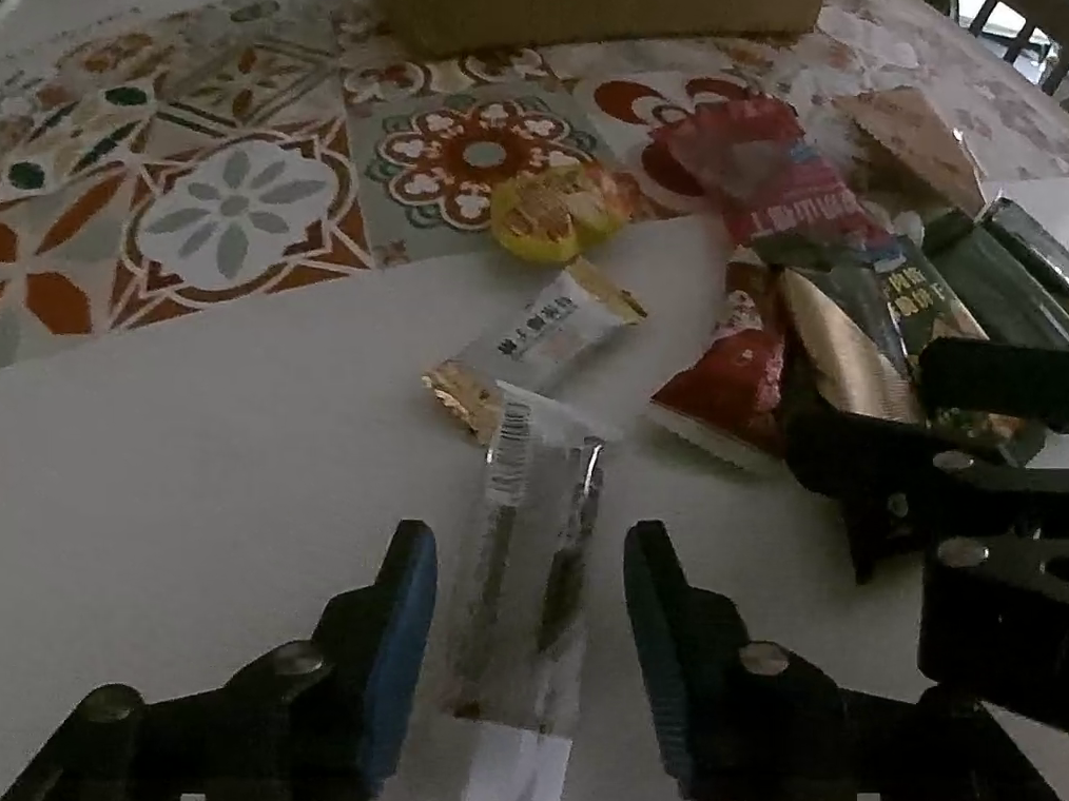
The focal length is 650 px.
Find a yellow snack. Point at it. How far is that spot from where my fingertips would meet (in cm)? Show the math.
Where the fingertips would meet: at (527, 542), depth ≈ 13.1 cm
Yellow snack: at (550, 216), depth ≈ 17.6 cm
Forward = object depth − fingertip depth = 17.6 − 13.1 = 4.5 cm
Right of the fingertips ≈ 0.6 cm
Down from the fingertips ≈ -7.8 cm
Total distance = √(forward² + right² + down²) = √(4.5² + 0.6² + (-7.8)²) = 9.0 cm
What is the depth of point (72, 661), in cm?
11.1
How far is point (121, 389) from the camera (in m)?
0.156
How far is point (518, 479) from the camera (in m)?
0.133
